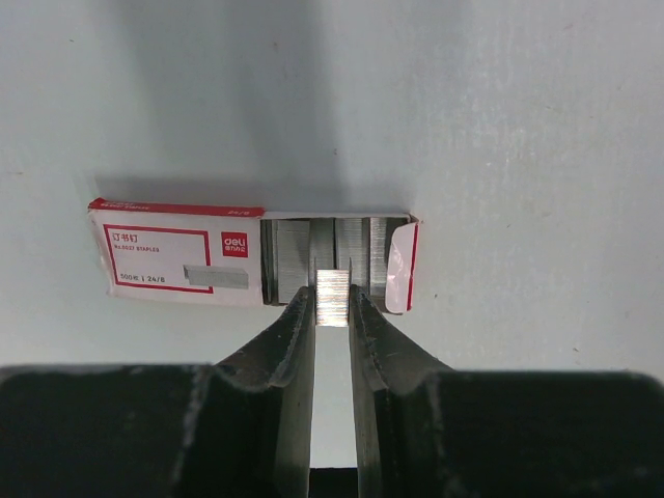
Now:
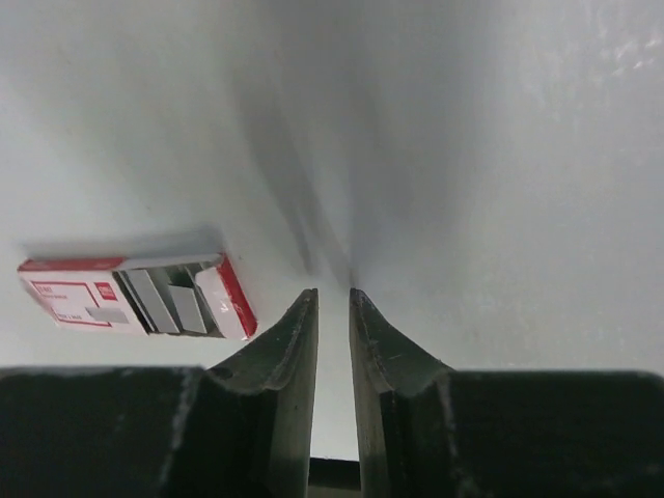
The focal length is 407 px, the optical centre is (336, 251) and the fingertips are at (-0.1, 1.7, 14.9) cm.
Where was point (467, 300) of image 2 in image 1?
out of view
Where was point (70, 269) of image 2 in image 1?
[185, 212]
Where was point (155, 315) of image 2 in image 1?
[283, 281]
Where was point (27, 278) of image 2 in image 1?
[100, 220]
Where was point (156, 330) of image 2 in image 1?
[274, 300]
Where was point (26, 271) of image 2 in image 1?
[104, 210]
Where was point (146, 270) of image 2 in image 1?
[310, 221]
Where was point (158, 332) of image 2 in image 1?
[275, 303]
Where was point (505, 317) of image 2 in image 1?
out of view
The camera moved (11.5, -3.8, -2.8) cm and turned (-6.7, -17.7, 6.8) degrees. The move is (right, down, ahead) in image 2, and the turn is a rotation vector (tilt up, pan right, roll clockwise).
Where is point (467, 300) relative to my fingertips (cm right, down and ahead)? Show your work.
Same point in image 1: out of view, so can't triangulate
Depth by eye: about 13.5 cm
Right of the camera = (x - centre x) * depth / focal length = (467 - 336) * 13.5 / 407 = 4.3 cm
Down from the camera = (y - centre y) * depth / focal length = (300 - 251) * 13.5 / 407 = 1.6 cm
Offset = (right, down, depth) - fingertips = (4.3, 1.6, 13.5) - (-0.1, 1.7, 14.9) = (4.4, -0.1, -1.4) cm
Between the fingers? maybe
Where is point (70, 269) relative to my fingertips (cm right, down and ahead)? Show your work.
Same point in image 1: (185, 212)
Lens distortion: small
With the camera's turn undone = (185, 212) rotated by (6.7, 17.7, -6.8) degrees = (310, 177)
Disparity in x = 310 - 70 = 240 px
Pixels from centre = 310 - 336 = -26 px
Depth = (focal length * move right - pixels from centre * move ahead) / disparity = (407 * 11.5 - (-26) * (-2.8)) / 240 = (4680.5 - 72.8) / 240 = 4607.7 / 240 = 19.2 cm
Right of the camera: about -12.8 cm
Down from the camera: about 0.8 cm
Offset = (right, down, depth) - fingertips = (-12.8, 0.8, 19.2) - (-0.1, 1.7, 14.9) = (-12.7, -0.9, 4.3) cm
Between the fingers? no
